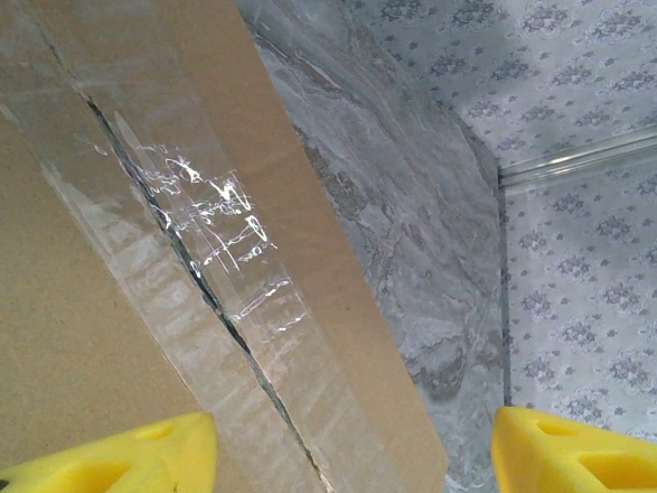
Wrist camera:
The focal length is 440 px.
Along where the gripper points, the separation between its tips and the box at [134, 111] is 5.2 cm.
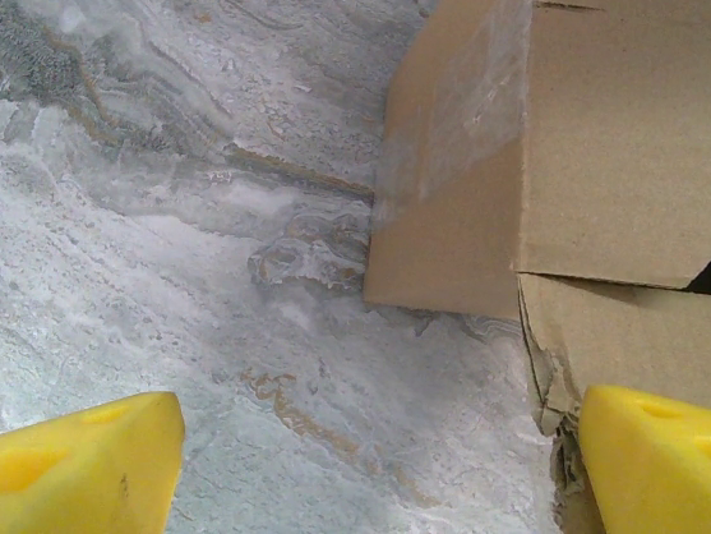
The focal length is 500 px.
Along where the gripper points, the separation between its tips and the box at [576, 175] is 4.2 cm.
